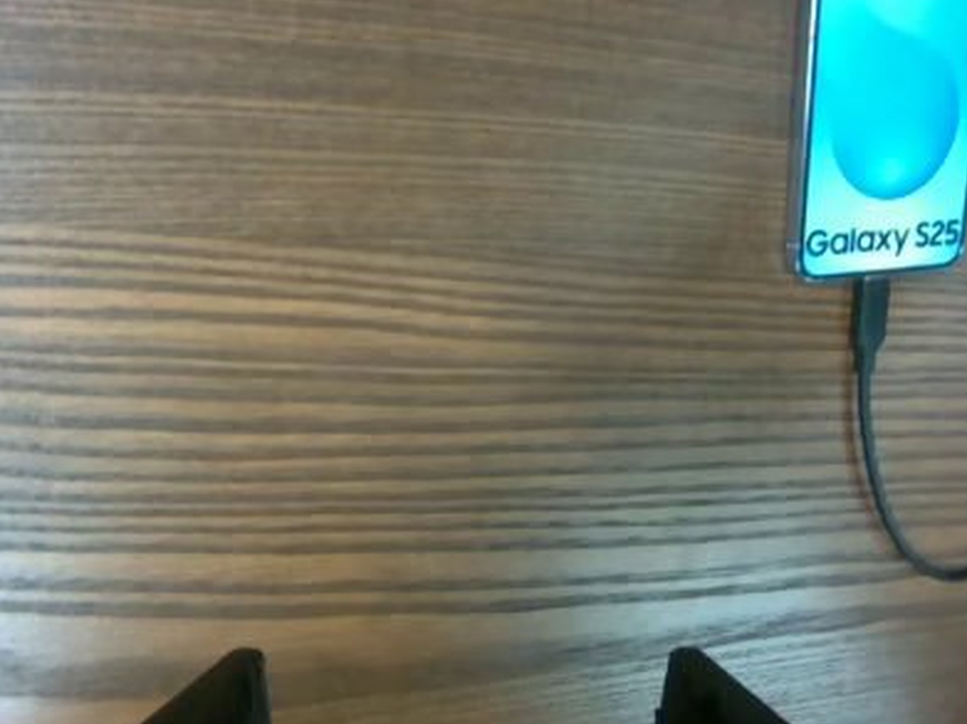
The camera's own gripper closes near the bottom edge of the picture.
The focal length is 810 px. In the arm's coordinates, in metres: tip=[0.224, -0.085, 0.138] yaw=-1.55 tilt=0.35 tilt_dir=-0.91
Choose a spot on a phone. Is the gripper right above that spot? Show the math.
Phone: at (896, 13)
Going straight down, the gripper lands at: (321, 398)
Gap right in the picture ~ 0.182 m
Gap up in the picture ~ 0.117 m
Picture right, in the arm's axes = (cos(yaw), sin(yaw)) = (cos(-1.55), sin(-1.55)) = (0.021, -1.000)
Picture up, in the arm's axes = (-sin(yaw), cos(yaw)) = (1.000, 0.021)
Move = gap right * picture right + gap up * picture up = 0.182 * (0.021, -1.000) + 0.117 * (1.000, 0.021) = (0.121, -0.180) m
Goal = tip + move = (0.224, -0.085) + (0.121, -0.180) = (0.345, -0.265) m
Length of the move = sqrt(0.121**2 + (-0.180)**2) = 0.217 m
Lined up (within 0.02 m)? 0.217 >= 0.02, so no
